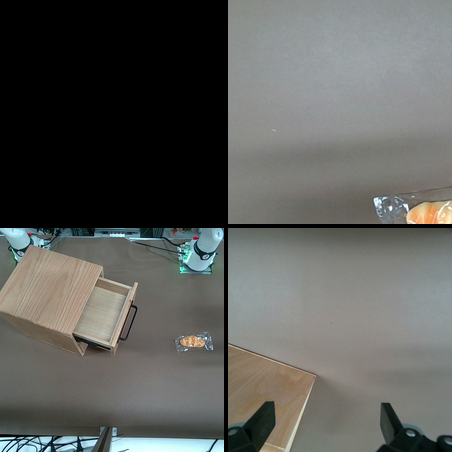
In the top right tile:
Along the viewing direction, how far away is the roll at (451, 220)?
46.1 centimetres.
Along the viewing direction, how far away is the spot at pixel (232, 137)?
50.8 centimetres.
Along the viewing direction, how far away is the spot at pixel (262, 93)?
50.2 centimetres.
Along the viewing direction, how far away is the spot at pixel (266, 139)?
50.6 centimetres.
Along the viewing direction, how far away is the spot at pixel (413, 105)?
49.3 centimetres.
Along the viewing direction, how far away is the spot at pixel (368, 206)?
50.3 centimetres.
